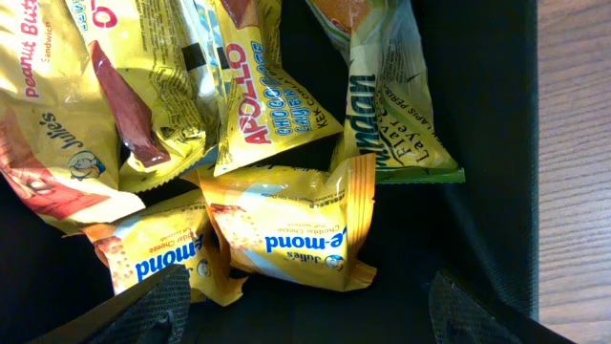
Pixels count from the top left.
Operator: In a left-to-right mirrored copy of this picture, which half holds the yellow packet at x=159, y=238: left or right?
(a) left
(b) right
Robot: (b)
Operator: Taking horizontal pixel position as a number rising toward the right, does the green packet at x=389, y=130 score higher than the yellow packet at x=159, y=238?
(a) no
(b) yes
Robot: (b)
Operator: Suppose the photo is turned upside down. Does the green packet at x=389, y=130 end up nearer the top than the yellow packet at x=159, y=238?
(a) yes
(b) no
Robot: (b)
